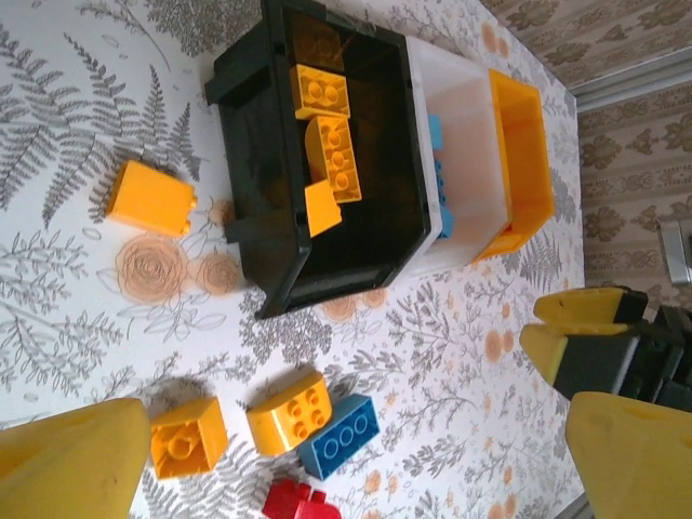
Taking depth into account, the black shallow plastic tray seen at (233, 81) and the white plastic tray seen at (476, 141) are 9 inches apart.
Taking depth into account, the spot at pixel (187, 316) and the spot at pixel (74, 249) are 3 inches apart.
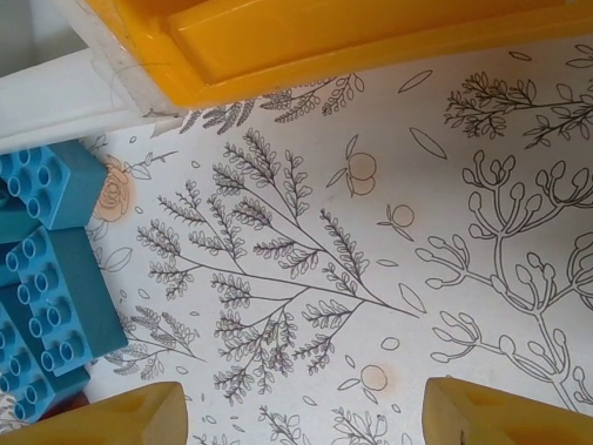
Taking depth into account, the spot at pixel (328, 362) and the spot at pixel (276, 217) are 2 inches apart.
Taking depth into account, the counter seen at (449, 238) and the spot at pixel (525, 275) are 1 inch apart.
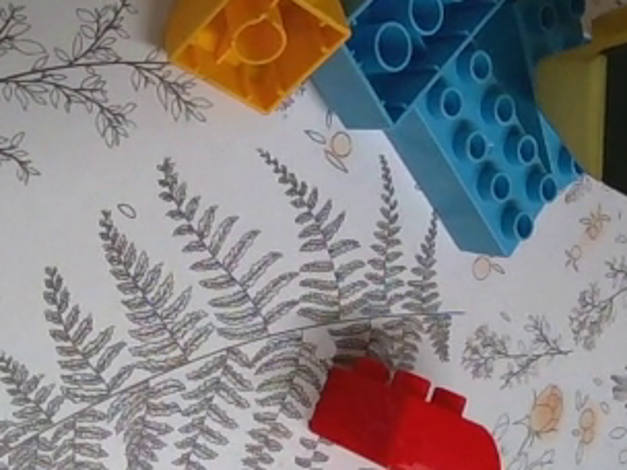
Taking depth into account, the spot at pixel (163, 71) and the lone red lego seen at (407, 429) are 4 inches apart.
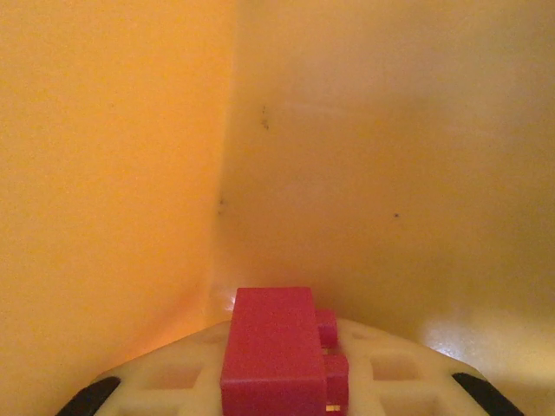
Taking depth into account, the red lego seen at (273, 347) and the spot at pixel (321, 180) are 2 inches apart.
